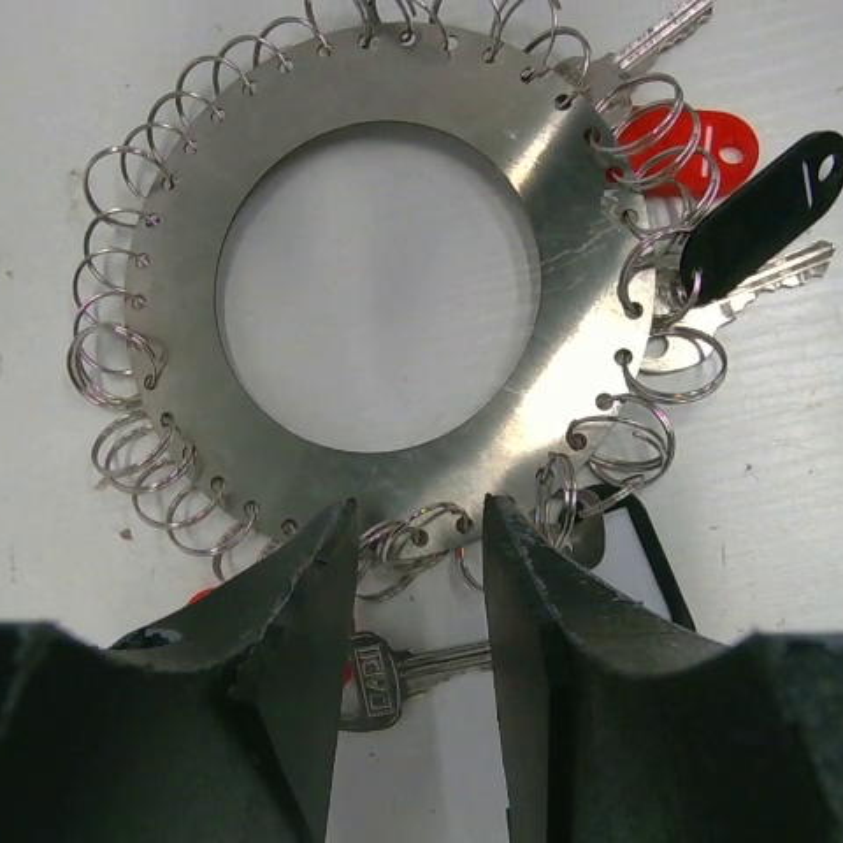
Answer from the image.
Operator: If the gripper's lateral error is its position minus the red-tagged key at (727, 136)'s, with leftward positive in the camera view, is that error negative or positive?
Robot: positive
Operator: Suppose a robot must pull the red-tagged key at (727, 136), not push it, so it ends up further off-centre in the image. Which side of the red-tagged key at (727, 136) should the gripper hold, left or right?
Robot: right
